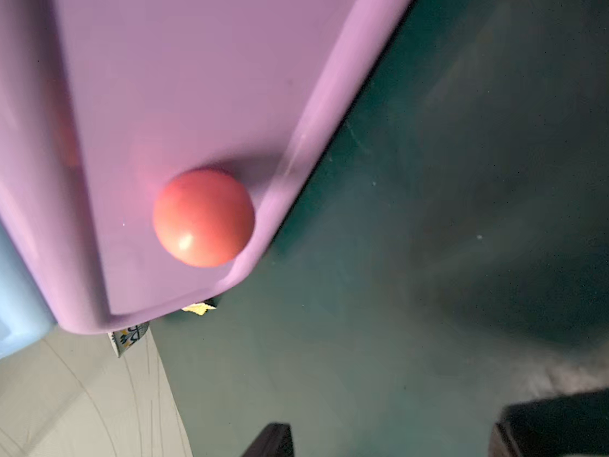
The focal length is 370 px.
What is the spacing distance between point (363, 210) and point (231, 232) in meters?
0.042

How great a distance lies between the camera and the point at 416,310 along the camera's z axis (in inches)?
4.06

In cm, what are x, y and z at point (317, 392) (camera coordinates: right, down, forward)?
(0.7, 7.2, 16.9)

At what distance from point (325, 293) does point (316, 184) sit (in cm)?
4.1

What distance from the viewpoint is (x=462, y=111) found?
7.8cm

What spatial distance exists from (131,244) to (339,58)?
79 millimetres

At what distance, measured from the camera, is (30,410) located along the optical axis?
578 millimetres

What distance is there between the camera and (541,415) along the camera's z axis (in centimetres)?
7.5

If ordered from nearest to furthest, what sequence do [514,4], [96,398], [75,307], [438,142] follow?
[514,4] → [438,142] → [75,307] → [96,398]

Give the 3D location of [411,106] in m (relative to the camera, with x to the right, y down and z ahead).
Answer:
(0.027, -0.028, 0.089)

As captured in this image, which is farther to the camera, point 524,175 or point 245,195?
point 245,195

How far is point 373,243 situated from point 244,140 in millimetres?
47

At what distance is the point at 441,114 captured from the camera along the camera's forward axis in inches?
3.25

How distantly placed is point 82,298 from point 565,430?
141mm

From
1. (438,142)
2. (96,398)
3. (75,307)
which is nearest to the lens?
(438,142)

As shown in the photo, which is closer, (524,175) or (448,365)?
(524,175)

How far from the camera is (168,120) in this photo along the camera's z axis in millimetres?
84

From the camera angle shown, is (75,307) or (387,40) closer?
(387,40)

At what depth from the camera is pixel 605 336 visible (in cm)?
6.1

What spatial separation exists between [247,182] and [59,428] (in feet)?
2.070

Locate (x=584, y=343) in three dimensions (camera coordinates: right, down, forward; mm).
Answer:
(57, 22, 64)

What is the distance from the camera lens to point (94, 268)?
0.395ft

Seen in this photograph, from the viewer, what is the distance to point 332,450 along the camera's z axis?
0.169 metres
